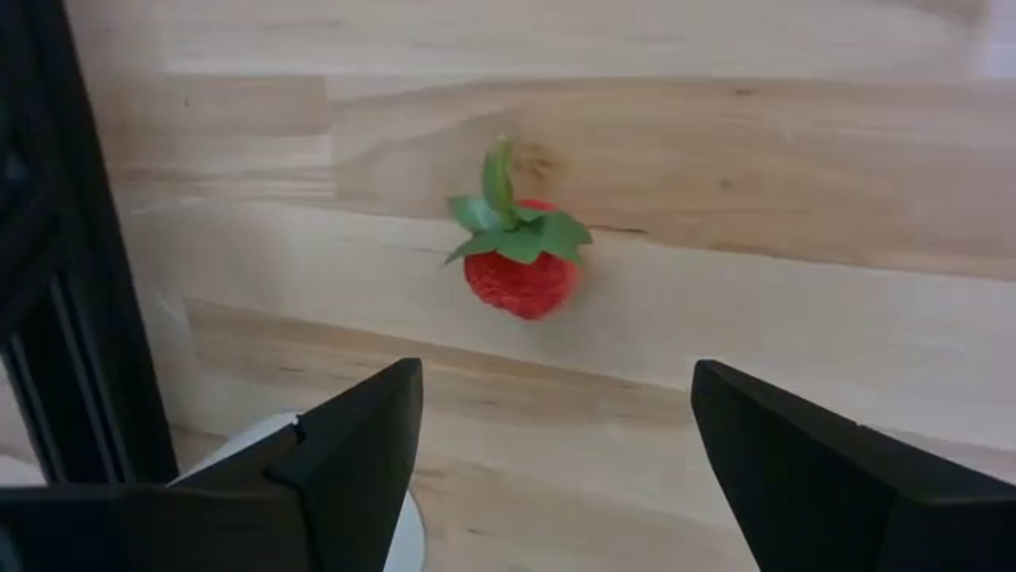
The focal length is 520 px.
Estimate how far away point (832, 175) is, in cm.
13.5
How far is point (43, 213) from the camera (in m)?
0.211
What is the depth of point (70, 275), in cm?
22.0
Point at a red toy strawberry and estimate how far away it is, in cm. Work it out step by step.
Pixel: (519, 251)
Edge pixels: (473, 197), (566, 296)
Size in the image = √((566 - 473)² + (296 - 197)²) = 136 px
Physical size ≈ 4.1 cm
Distance from the camera = focal length × physical size / size in the image = 520 × 4.1 / 136 = 15.7 cm
